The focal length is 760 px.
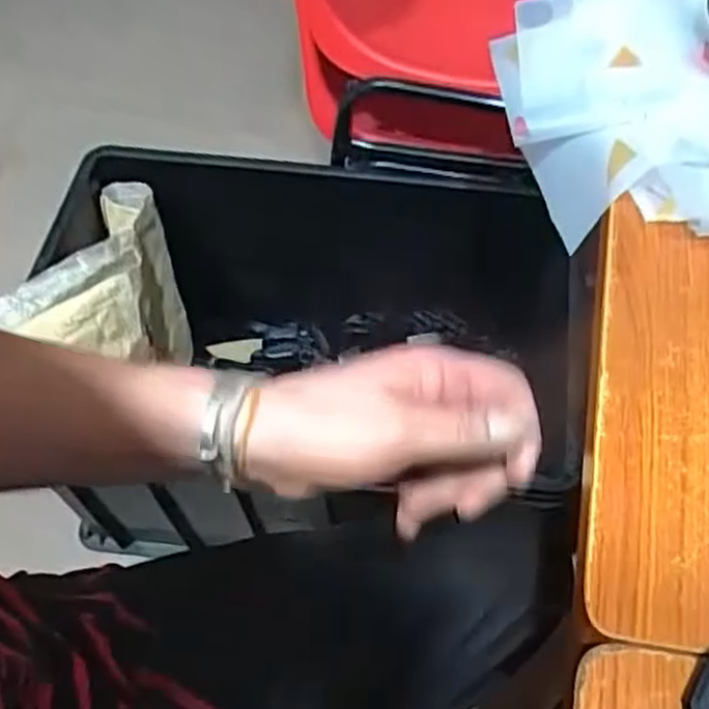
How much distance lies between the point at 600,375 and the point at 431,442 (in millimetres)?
151

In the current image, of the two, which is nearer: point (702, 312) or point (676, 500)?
point (676, 500)

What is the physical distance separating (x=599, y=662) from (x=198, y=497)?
633 millimetres

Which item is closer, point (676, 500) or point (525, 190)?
point (676, 500)

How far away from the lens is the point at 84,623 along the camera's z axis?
0.42 m

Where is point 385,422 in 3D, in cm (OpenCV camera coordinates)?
(1.3, 3.0, 32.5)

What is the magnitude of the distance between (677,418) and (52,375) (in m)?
0.32

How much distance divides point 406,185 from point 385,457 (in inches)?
25.53

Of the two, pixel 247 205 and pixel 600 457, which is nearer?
pixel 600 457

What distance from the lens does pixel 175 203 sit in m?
1.00

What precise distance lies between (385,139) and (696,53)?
0.43 m

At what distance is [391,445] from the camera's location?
323 mm

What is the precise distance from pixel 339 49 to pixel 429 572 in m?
0.61

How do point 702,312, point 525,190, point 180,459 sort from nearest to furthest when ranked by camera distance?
point 180,459 → point 702,312 → point 525,190

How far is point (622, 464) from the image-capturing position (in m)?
0.39

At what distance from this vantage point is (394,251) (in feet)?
3.04

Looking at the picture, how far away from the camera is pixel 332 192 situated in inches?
37.08

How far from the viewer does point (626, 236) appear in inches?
18.90

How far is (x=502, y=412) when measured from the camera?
334mm

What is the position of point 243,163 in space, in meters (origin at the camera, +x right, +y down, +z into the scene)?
(-0.128, -0.221, 0.965)

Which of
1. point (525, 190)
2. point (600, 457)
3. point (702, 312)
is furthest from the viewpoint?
point (525, 190)

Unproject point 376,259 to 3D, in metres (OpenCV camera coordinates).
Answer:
(0.029, -0.107, 0.923)

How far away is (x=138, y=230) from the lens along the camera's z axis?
2.999ft
